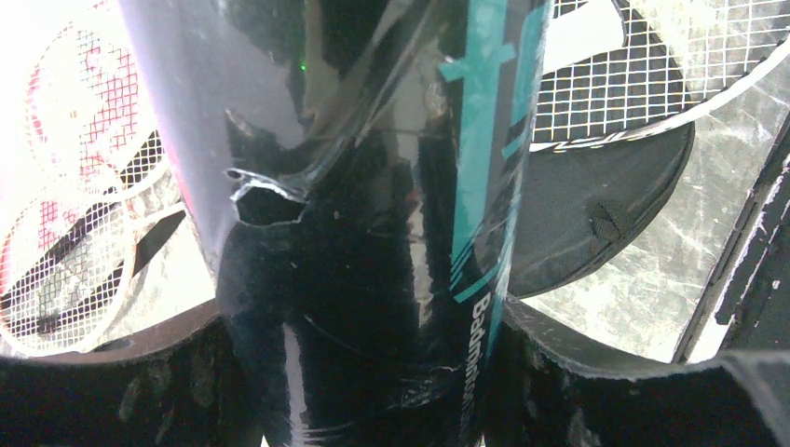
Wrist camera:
If the glossy dark tube @ (344, 106) were moved to exactly where the white-framed racket @ (703, 47) is, would it look bigger in the photo?
Answer: No.
If the image were wrongly displayed as its mirror image, which way would one look from the glossy dark tube @ (344, 106) to find the white-framed racket @ (703, 47), left or right?
Answer: Left.
If the robot grabbed at the view's centre and missed the white-framed racket @ (703, 47), which way should the next attempt move, left or right?
Answer: Right.
Within the frame, could more equal-width items be lined up side by side to the right of the black cover @ (596, 190) than to its left?
Answer: No.
